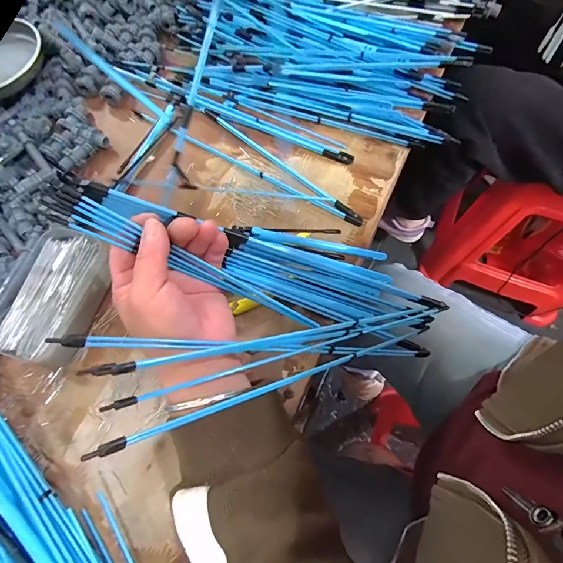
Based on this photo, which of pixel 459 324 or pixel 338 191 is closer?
pixel 338 191

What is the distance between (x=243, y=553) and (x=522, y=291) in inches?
42.50

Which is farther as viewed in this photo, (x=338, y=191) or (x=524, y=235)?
(x=524, y=235)

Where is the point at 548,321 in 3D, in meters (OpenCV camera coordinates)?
(0.828, 0.123, 1.110)

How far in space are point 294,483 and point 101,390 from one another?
19.1 centimetres

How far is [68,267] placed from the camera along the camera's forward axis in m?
0.334

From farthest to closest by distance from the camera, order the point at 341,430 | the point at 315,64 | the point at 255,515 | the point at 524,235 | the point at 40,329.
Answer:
the point at 524,235, the point at 341,430, the point at 315,64, the point at 40,329, the point at 255,515

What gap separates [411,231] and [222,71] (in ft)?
2.390

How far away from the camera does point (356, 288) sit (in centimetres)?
33.8

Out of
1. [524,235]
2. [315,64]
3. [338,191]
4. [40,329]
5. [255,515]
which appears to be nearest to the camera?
[255,515]

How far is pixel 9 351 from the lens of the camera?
11.78 inches

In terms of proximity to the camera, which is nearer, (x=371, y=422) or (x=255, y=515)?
(x=255, y=515)

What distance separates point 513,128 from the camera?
0.545 m

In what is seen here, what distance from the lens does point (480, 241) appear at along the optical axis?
100.6 centimetres

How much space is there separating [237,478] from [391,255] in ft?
3.812

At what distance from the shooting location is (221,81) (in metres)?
0.434

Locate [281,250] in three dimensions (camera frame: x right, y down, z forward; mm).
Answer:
(0, -27, 313)

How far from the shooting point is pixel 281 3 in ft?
1.489

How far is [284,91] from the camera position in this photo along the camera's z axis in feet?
1.418

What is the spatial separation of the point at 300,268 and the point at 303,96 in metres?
0.236

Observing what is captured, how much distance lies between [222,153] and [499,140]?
1.445 ft

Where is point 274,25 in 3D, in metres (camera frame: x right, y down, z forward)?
(-0.008, -0.320, 0.447)

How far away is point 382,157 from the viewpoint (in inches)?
15.80
